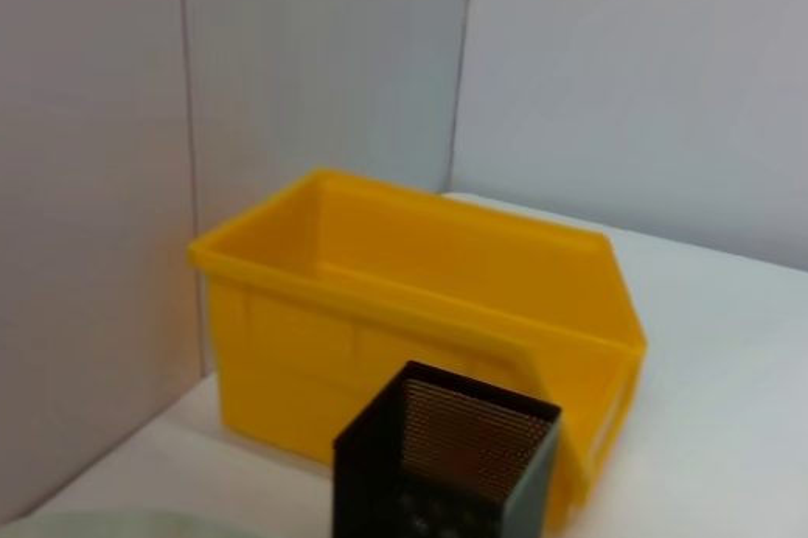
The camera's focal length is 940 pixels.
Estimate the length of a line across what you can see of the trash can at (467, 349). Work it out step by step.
Real size ≈ 25.7 cm
Edge pixels: (190, 250), (630, 408)
Size in pixels = √((630 - 190)² + (408 - 250)²) = 468 px
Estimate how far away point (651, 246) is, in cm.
80.0
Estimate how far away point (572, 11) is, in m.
0.792
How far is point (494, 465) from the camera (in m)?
0.417
